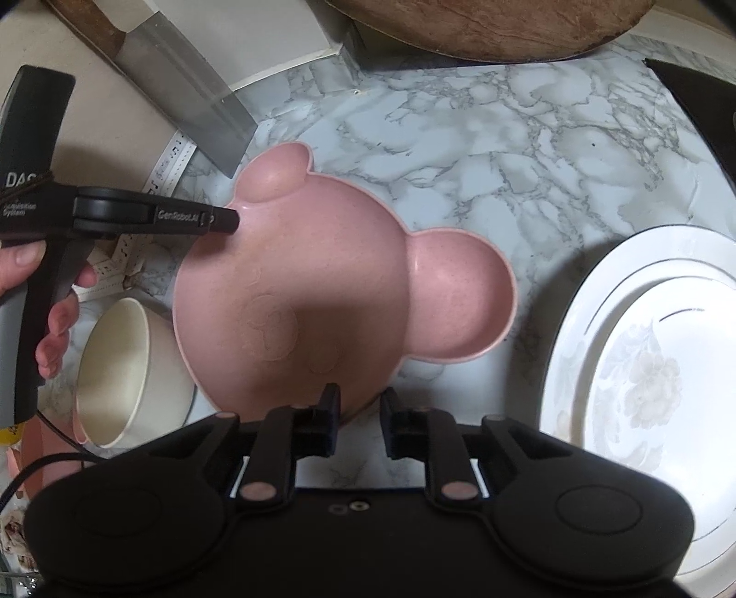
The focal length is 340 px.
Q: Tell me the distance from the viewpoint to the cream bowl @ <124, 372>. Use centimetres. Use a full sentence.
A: The distance between the lens and the cream bowl @ <124, 372> is 22.9 cm.
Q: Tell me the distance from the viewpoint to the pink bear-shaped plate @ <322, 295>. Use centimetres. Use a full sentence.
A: The distance between the lens and the pink bear-shaped plate @ <322, 295> is 18.9 cm.
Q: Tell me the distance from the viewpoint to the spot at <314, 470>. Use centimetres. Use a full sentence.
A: The distance between the lens and the spot at <314, 470> is 17.4 cm.
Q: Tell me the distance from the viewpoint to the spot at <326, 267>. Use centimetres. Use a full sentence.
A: The distance between the lens and the spot at <326, 267> is 19.1 cm.
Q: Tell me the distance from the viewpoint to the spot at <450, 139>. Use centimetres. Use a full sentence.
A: The distance between the lens and the spot at <450, 139> is 23.6 cm.
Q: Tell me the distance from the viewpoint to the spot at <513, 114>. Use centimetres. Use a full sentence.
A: The distance between the lens and the spot at <513, 114> is 22.6 cm.
